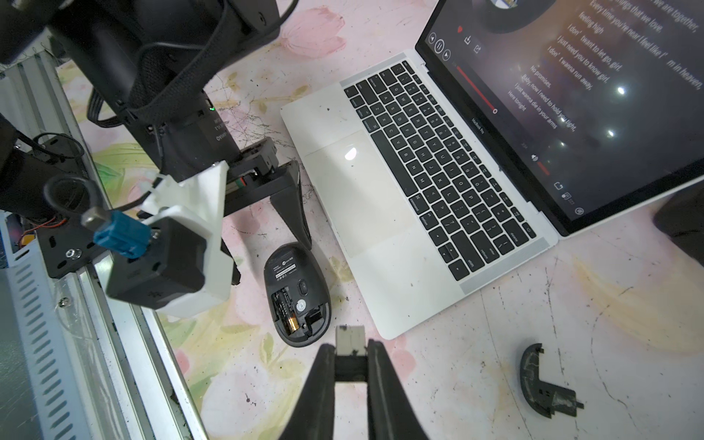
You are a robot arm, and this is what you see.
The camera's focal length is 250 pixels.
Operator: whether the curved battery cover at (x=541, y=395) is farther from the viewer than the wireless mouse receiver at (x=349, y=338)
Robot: yes
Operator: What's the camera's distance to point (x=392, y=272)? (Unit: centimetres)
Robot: The depth is 26.0 centimetres.
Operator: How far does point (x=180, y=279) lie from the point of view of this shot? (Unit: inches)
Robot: 4.4 inches from the camera.
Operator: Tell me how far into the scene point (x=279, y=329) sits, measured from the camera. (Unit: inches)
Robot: Depth: 9.3 inches.
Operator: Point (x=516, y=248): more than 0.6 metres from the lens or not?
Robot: no
